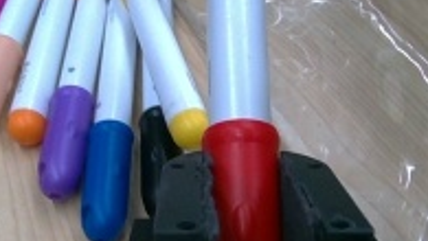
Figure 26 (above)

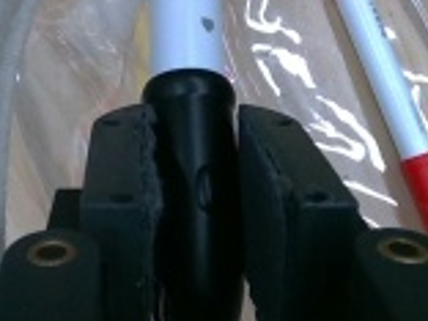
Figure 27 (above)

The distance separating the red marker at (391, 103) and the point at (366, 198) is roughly 4.4 cm.
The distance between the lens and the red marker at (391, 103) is 27.3 cm.
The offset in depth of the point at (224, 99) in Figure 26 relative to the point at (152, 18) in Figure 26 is -8.5 cm.
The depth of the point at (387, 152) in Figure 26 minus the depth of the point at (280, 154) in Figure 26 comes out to 8.5 cm.
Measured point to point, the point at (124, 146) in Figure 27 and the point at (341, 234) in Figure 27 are 3.5 cm apart.
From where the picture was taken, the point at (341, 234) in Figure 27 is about 8.1 cm away.
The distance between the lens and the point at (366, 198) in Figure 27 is 27.7 cm.
